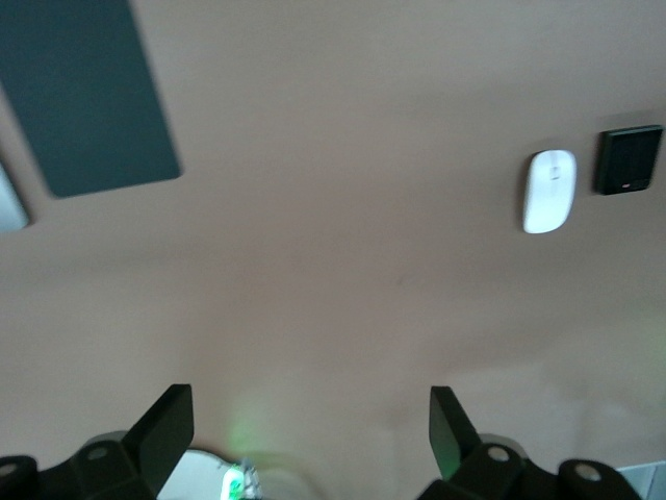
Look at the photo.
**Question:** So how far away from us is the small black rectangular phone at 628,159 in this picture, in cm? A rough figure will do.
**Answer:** 52 cm

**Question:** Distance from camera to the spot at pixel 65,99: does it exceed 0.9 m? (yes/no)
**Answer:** No

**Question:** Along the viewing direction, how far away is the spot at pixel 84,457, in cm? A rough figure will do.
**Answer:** 10 cm

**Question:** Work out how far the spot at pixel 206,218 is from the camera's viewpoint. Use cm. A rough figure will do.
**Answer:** 51 cm

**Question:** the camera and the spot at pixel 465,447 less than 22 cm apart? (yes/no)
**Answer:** Yes

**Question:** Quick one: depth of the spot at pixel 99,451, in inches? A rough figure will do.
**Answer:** 4 in

